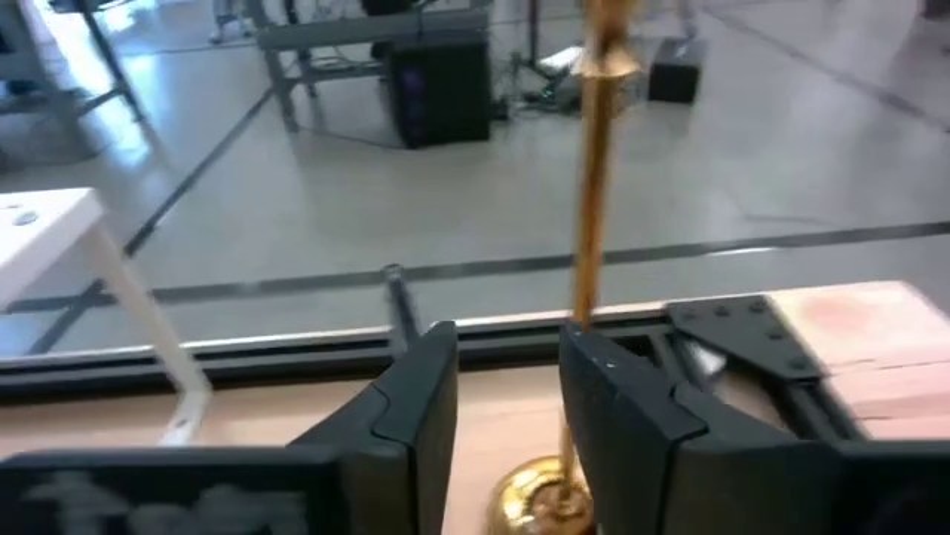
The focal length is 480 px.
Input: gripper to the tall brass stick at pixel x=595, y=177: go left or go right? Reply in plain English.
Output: The tall brass stick at pixel x=595, y=177 is positioned to the gripper's right.
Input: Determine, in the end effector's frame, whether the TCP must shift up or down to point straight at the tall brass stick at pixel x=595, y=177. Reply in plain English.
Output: To aim directly at the tall brass stick at pixel x=595, y=177, the end effector must shift, in its own frame, up.
